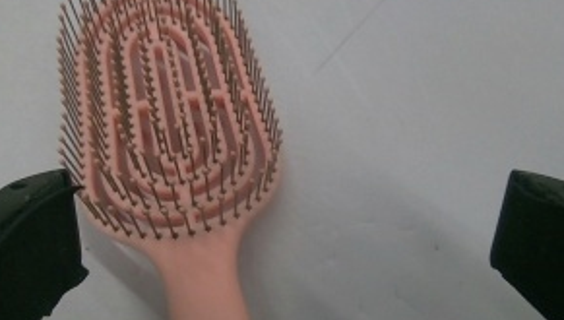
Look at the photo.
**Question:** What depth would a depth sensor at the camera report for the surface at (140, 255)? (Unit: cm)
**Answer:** 13.6

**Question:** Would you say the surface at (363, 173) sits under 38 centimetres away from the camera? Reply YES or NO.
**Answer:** YES

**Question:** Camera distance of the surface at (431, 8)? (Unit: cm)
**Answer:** 21.0

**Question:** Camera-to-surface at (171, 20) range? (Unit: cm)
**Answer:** 17.1

